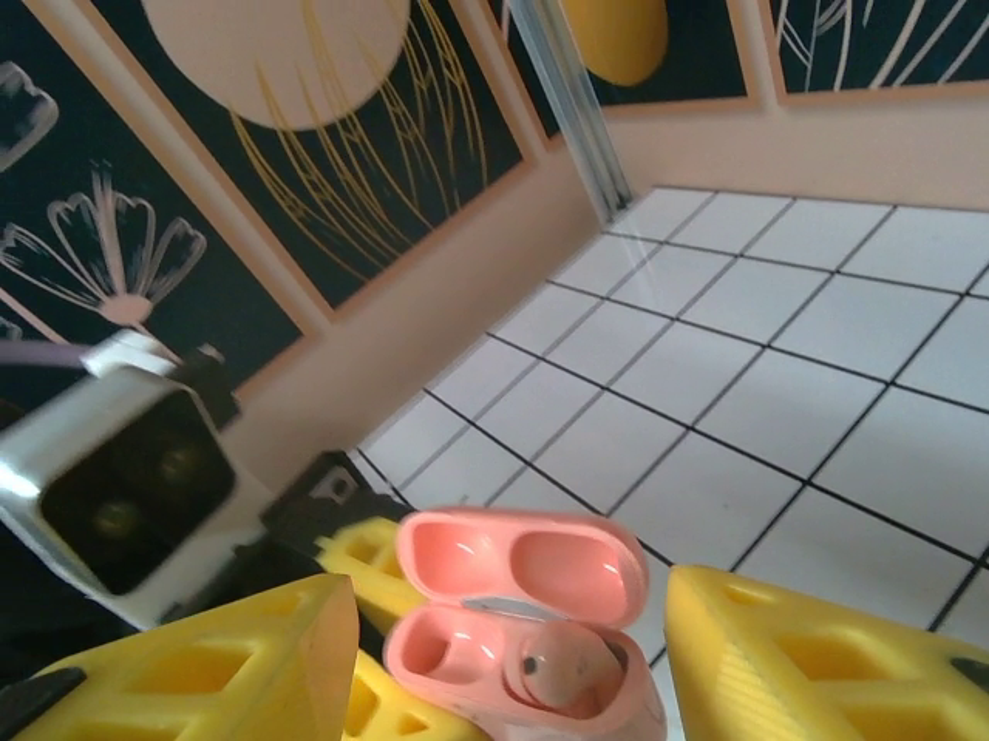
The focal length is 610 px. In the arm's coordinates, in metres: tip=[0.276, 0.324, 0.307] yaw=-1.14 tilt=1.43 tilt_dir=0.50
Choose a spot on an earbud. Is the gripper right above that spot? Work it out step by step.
Earbud: at (567, 672)
Where the gripper would land: (582, 695)
Gap right in the image ≈ -0.002 m
Gap up in the image ≈ 0.003 m
Image right, in the arm's axes = (cos(yaw), sin(yaw)) = (cos(-1.14), sin(-1.14)) = (0.418, -0.909)
Image up, in the arm's axes = (-sin(yaw), cos(yaw)) = (0.909, 0.418)
Move = gap right * image right + gap up * image up = -0.002 * (0.418, -0.909) + 0.003 * (0.909, 0.418) = (0.002, 0.003) m
Target = tip + move = (0.276, 0.324) + (0.002, 0.003) = (0.278, 0.327) m
Distance to move = sqrt(0.002^2 + 0.003^2) = 0.004 m
Lined up (within 0.02 m)? 0.004 < 0.02, so yes
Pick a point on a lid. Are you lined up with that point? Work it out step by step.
Lid: at (536, 564)
Where the gripper would land: (582, 695)
Gap right in the image ≈ -0.004 m
Gap up in the image ≈ 0.024 m
Image right, in the arm's axes = (cos(yaw), sin(yaw)) = (cos(-1.14), sin(-1.14)) = (0.418, -0.909)
Image up, in the arm's axes = (-sin(yaw), cos(yaw)) = (0.909, 0.418)
Move = gap right * image right + gap up * image up = -0.004 * (0.418, -0.909) + 0.024 * (0.909, 0.418) = (0.020, 0.014) m
Target = tip + move = (0.276, 0.324) + (0.020, 0.014) = (0.296, 0.338) m
Distance to move = sqrt(0.020^2 + 0.014^2) = 0.024 m
Lined up (within 0.02 m)? 0.024 >= 0.02, so no
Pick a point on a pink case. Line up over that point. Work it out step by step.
Pink case: at (496, 571)
Where the gripper would land: (582, 695)
Gap right in the image ≈ -0.014 m
Gap up in the image ≈ 0.026 m
Image right, in the arm's axes = (cos(yaw), sin(yaw)) = (cos(-1.14), sin(-1.14)) = (0.418, -0.909)
Image up, in the arm's axes = (-sin(yaw), cos(yaw)) = (0.909, 0.418)
Move = gap right * image right + gap up * image up = -0.014 * (0.418, -0.909) + 0.026 * (0.909, 0.418) = (0.018, 0.024) m
Target = tip + move = (0.276, 0.324) + (0.018, 0.024) = (0.294, 0.348) m
Distance to move = sqrt(0.018^2 + 0.024^2) = 0.030 m
Lined up to begin with (within 0.02 m)? 0.030 >= 0.02, so no
